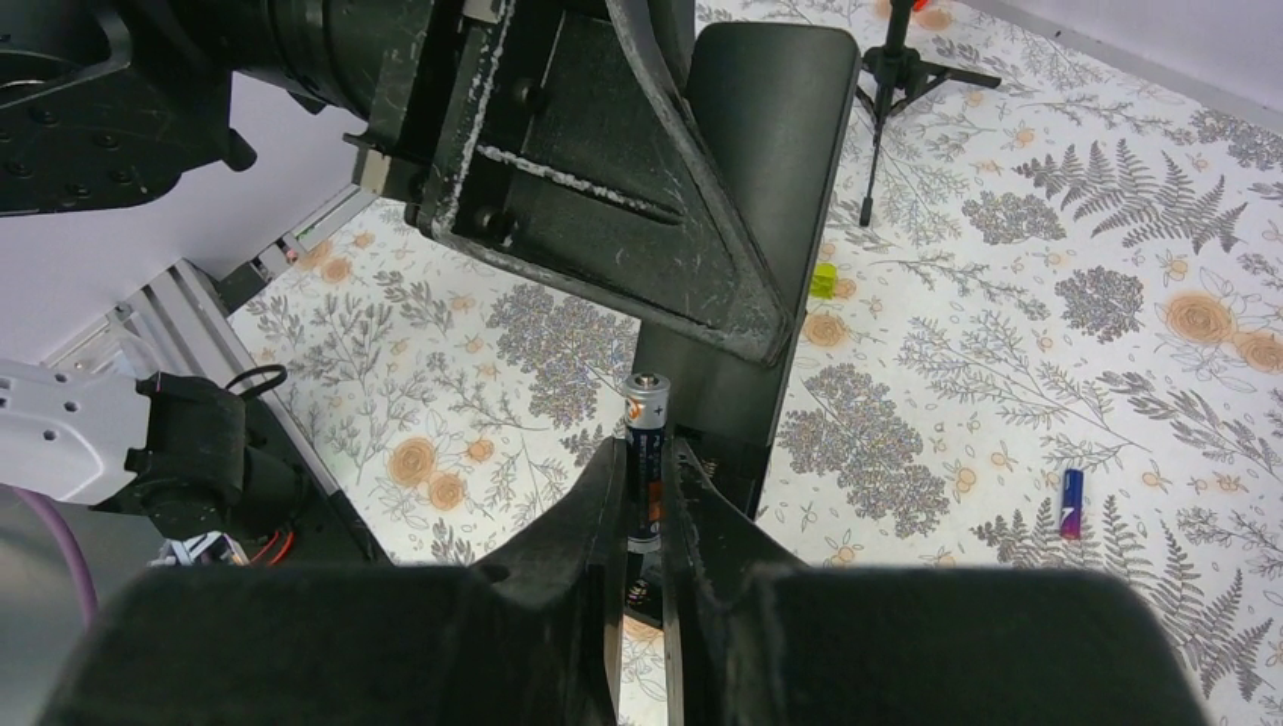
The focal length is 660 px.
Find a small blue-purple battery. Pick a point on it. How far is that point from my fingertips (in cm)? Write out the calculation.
Where the fingertips would meet: at (644, 451), depth ≈ 14.9 cm
Small blue-purple battery: at (1071, 495), depth ≈ 40.7 cm
Forward = object depth − fingertip depth = 40.7 − 14.9 = 25.8 cm
Right of the fingertips ≈ 26.7 cm
Down from the fingertips ≈ 6.0 cm
Distance = √(forward² + right² + down²) = √(25.8² + 26.7² + 6.0²) = 37.6 cm
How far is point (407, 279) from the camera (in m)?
0.588
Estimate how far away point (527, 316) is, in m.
0.545
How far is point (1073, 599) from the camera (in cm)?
3.2
